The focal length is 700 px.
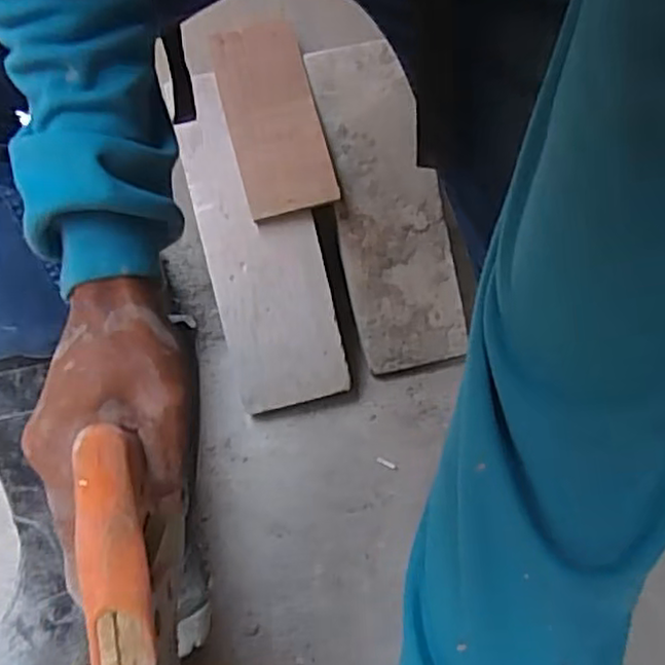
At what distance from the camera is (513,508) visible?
251 mm

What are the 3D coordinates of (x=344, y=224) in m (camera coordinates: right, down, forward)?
(0.023, -0.193, 1.240)

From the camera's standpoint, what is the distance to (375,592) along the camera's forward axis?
36.40 inches

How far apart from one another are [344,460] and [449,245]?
43.3 centimetres

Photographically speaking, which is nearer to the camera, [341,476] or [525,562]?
[525,562]

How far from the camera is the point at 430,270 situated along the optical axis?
127.7cm

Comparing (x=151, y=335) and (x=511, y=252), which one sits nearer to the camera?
(x=511, y=252)

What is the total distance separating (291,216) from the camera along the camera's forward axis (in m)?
1.217

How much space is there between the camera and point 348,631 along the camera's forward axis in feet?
2.881

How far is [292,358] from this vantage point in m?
1.214

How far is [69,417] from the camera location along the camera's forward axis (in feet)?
1.051

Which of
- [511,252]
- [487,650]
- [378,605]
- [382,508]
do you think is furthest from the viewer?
[382,508]

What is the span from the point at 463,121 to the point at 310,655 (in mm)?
668

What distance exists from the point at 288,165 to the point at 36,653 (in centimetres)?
85.0

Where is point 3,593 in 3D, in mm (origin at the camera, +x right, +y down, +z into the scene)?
(-287, 228, 641)

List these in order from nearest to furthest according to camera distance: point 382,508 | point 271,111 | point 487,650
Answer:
point 487,650 → point 382,508 → point 271,111

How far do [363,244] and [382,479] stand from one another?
0.420 m

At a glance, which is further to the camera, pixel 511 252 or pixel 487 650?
pixel 487 650

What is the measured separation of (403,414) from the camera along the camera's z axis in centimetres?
123.7

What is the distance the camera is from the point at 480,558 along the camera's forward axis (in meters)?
0.263

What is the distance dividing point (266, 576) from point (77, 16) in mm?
781

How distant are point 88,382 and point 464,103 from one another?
0.276m

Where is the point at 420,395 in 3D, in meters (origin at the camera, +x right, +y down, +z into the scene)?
(0.161, 0.113, 1.263)
